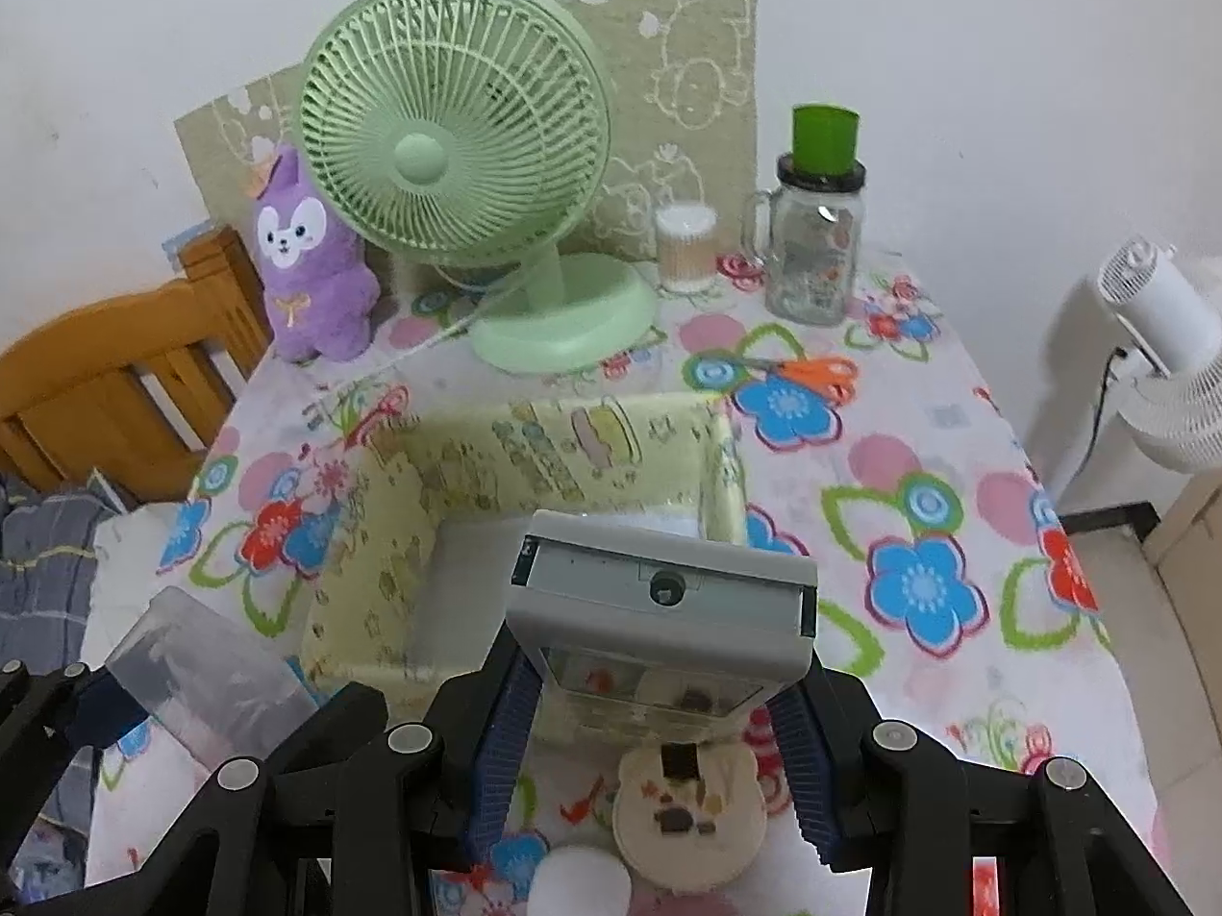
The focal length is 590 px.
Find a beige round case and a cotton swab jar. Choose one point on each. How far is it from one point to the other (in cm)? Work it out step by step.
Beige round case: at (690, 817), depth ≈ 24.7 cm
Cotton swab jar: at (685, 249), depth ≈ 49.9 cm
Offset in the image plane ≈ 36.2 cm
Depth offset = 49.9 - 24.7 = 25.2 cm
Distance = √(offset in the image plane² + depth offset²) = √(36.2² + 25.2²) = 44.1 cm
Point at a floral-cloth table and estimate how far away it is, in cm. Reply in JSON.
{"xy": [926, 508], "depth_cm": 36.2}
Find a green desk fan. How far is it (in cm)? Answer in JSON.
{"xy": [464, 201], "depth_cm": 32.0}
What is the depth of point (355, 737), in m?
0.108
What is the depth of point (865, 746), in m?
0.073
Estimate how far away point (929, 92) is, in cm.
44.7
